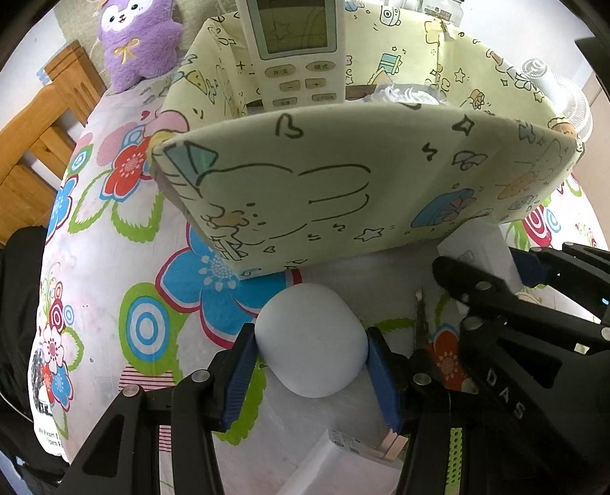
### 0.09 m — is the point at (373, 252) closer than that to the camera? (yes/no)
no

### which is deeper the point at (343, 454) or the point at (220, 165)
Looks like the point at (343, 454).

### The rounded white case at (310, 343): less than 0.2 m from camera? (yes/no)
yes

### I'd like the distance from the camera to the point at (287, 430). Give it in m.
The depth is 0.101 m.

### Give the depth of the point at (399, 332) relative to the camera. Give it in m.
0.120 m or so.

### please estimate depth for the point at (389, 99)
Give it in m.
About 0.156 m from the camera.

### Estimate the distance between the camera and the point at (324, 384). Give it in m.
Its depth is about 0.096 m.

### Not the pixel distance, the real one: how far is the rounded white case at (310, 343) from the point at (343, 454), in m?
I get 0.054 m.

